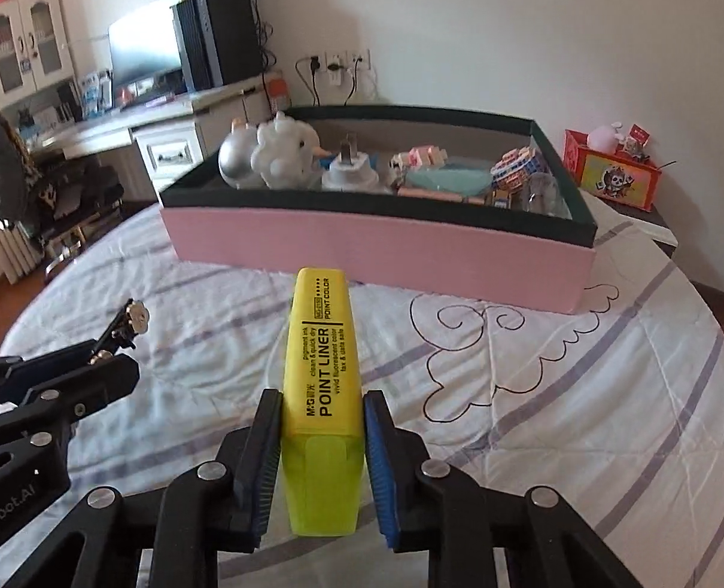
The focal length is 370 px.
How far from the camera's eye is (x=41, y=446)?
6.3cm

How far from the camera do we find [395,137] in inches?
15.13

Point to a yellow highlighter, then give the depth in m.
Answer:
(324, 343), 0.115 m

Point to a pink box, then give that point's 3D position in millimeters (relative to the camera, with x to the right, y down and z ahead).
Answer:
(375, 259), at (8, -20, 213)

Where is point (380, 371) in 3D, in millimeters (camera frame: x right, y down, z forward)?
(9, 37, 173)

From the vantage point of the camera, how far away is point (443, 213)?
18.4 centimetres

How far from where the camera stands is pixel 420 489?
7.1 centimetres

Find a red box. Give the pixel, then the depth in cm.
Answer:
(611,179), 95.9 cm

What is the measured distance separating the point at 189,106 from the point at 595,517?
1187 mm

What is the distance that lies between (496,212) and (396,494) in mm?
149

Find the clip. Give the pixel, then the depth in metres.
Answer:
[131, 319], 0.147 metres

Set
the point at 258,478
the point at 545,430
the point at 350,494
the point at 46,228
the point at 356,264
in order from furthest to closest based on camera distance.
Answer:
the point at 46,228
the point at 356,264
the point at 545,430
the point at 350,494
the point at 258,478

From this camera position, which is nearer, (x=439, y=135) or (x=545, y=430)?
(x=545, y=430)

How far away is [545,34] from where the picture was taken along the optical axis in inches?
35.74

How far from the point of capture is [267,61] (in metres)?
1.25

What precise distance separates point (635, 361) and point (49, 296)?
1.392ft

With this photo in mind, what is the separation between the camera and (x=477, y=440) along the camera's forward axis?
142mm

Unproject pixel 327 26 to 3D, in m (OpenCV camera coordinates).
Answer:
(-0.096, -1.002, 1.111)

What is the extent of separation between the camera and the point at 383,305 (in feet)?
0.68

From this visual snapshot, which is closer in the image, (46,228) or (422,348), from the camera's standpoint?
(422,348)

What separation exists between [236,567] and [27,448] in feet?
0.28
